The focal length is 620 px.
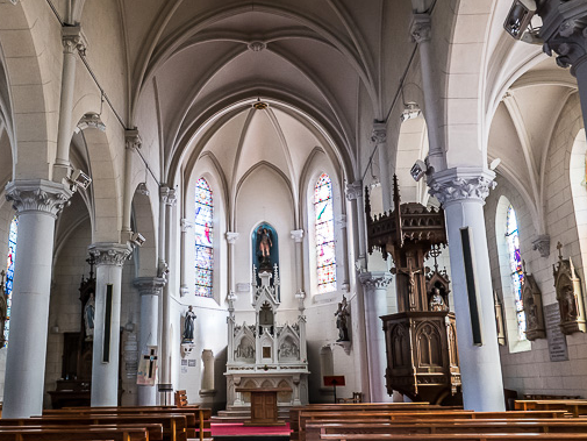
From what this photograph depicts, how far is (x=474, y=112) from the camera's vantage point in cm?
985

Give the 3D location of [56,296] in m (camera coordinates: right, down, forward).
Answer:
(-8.38, 2.67, 21.58)

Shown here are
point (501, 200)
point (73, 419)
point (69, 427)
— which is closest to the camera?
point (69, 427)

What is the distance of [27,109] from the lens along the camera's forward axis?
962 centimetres

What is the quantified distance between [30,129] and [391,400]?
10.8 m

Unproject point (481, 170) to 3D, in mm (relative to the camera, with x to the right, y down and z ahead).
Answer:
(2852, -760, 9706)

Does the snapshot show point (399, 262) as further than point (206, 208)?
No

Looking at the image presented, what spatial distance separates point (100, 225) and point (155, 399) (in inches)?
235

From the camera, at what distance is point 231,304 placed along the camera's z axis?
25.6 meters

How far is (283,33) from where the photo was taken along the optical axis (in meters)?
18.4

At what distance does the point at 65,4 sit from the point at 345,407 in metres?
8.33

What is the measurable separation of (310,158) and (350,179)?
714cm

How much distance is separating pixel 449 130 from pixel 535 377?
9.17 m

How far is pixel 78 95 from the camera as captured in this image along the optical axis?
11.1 meters

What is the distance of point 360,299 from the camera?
59.5 feet

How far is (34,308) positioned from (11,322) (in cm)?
41

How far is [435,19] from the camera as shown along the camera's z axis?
10.2 metres

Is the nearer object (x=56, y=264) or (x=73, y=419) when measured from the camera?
(x=73, y=419)

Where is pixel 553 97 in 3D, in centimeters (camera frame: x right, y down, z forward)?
(585, -278, 1450)

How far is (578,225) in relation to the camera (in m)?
13.9

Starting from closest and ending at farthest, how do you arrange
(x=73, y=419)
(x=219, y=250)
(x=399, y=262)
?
(x=73, y=419) < (x=399, y=262) < (x=219, y=250)

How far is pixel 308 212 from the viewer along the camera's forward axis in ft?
87.6

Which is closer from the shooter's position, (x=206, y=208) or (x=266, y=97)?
(x=266, y=97)
